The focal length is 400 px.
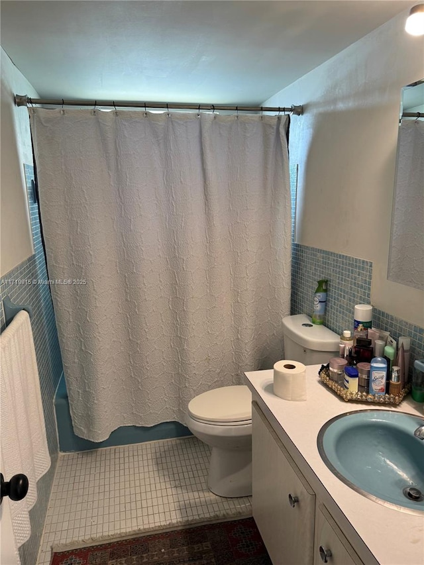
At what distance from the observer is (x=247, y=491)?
202 centimetres

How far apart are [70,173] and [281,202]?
1.15 meters

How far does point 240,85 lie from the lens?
2.26 meters

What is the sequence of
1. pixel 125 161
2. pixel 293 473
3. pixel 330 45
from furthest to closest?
pixel 125 161 → pixel 330 45 → pixel 293 473

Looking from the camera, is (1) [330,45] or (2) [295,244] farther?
(2) [295,244]

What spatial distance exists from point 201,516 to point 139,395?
750 millimetres

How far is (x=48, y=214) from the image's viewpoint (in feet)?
6.69

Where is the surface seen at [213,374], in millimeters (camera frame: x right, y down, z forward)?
(10, 565, 2447)

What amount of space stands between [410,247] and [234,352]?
1.30 m

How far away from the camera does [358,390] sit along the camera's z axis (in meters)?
1.40

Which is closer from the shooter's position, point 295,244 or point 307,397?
point 307,397

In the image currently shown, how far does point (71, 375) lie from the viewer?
7.29 ft

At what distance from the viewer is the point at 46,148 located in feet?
6.51

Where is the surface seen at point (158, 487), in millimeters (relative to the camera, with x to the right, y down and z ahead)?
(-285, 1079, 2104)

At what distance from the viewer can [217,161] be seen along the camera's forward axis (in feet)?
7.23

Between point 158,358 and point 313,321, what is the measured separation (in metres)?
0.91

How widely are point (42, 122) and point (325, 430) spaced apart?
1.86 m

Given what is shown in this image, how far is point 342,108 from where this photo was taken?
1.83 meters

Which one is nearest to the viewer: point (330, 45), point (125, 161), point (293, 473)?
point (293, 473)

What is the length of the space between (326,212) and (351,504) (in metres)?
1.41

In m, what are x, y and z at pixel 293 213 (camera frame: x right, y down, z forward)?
(0.49, -0.41, 2.39)

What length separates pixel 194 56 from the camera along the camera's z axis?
1.76 m

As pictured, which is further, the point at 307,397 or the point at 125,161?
the point at 125,161
